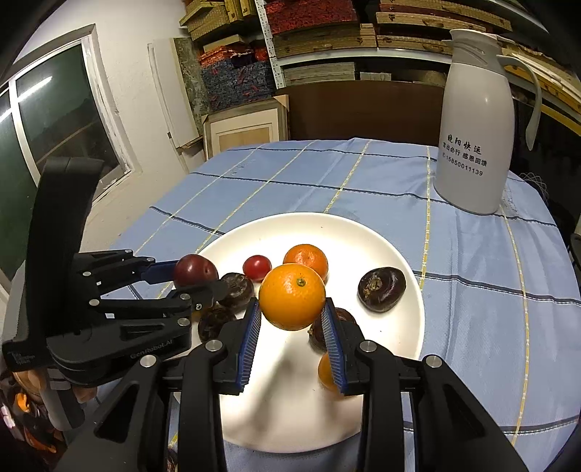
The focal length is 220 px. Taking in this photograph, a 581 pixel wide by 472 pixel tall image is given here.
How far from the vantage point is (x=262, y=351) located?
0.192 meters

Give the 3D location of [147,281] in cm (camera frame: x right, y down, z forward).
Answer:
(-11.9, 2.8, 15.5)

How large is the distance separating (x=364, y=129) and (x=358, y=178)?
2.519ft

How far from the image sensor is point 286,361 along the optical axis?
7.16 inches

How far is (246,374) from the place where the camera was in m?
0.071

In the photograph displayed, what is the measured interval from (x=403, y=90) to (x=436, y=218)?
2.861 feet

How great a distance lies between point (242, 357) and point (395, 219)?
0.290 m

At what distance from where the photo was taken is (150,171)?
1130mm

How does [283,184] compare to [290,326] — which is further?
[283,184]

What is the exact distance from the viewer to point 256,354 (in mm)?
191

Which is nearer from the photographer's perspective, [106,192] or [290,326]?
[290,326]

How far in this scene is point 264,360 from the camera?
0.185 metres

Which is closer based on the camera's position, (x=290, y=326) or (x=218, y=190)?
(x=290, y=326)

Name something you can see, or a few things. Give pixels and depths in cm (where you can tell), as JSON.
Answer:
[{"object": "white plate", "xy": [396, 254], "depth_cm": 20.7}, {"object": "window", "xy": [55, 109]}, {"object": "white thermos jug", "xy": [476, 123]}, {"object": "orange", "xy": [292, 296], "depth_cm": 10.3}, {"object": "tangerine", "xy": [307, 259]}, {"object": "cherry tomato", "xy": [257, 268], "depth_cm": 23.5}]

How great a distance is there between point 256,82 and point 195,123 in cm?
51.8

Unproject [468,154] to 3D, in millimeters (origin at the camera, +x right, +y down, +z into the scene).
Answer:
(254, -134, 228)

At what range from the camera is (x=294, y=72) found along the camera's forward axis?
0.936 meters

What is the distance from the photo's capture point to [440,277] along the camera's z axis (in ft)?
0.697
